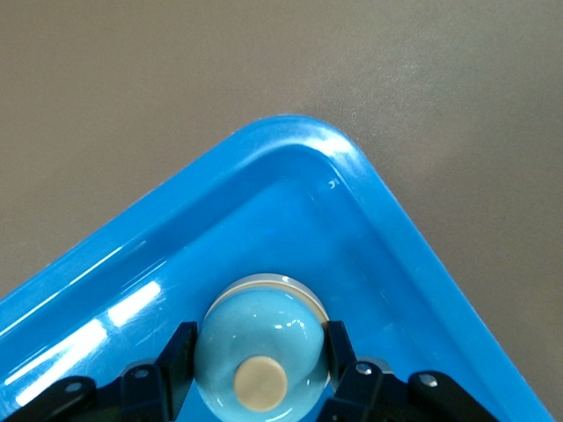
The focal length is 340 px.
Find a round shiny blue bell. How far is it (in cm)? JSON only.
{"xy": [258, 345], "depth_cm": 12.7}
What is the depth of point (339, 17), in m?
0.17
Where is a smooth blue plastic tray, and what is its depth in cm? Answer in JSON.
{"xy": [369, 188], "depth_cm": 14.3}
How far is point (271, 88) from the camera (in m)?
0.17
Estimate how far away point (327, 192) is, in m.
0.16
